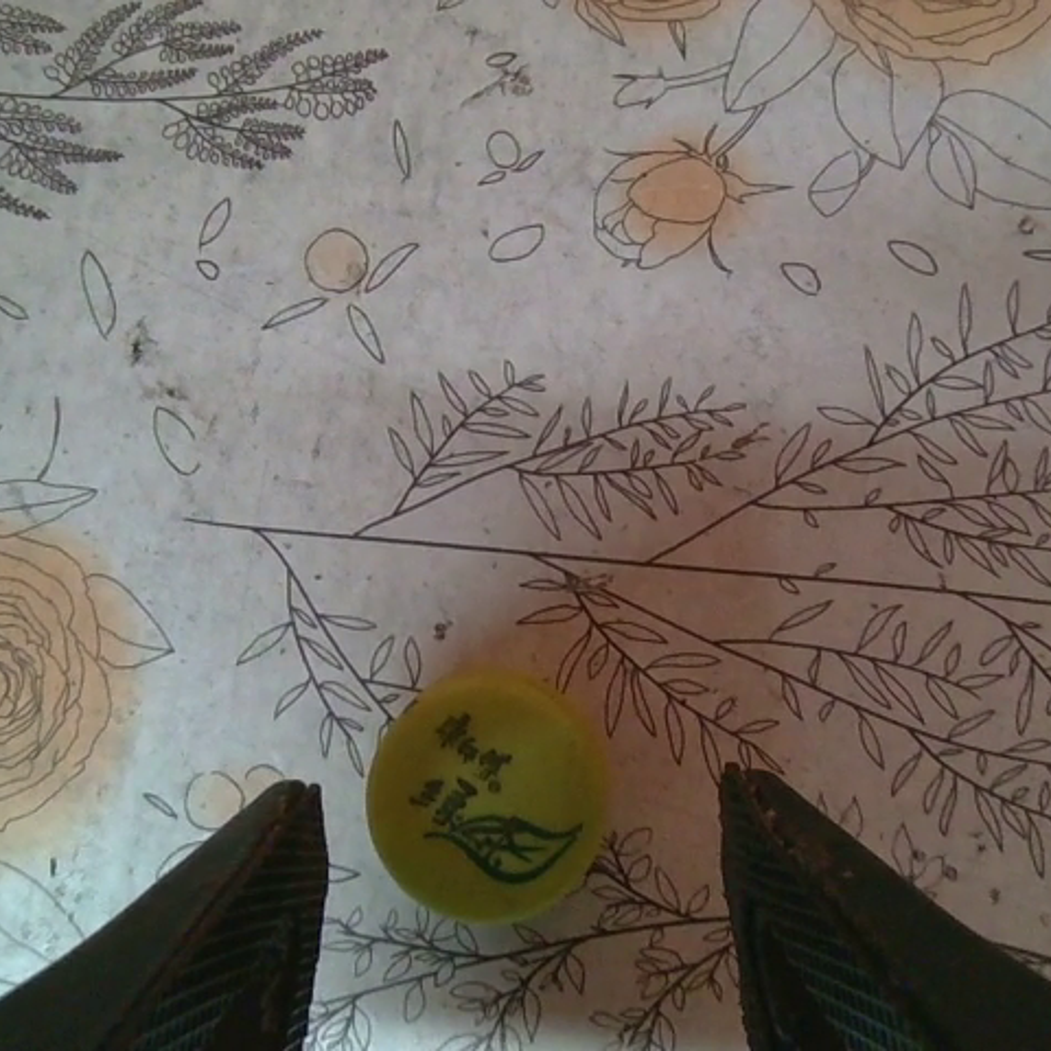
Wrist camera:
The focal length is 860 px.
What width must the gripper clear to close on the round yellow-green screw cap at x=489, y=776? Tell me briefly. roughly 1.1 inches
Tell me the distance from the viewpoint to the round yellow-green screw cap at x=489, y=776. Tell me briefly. Around 4.0 inches.
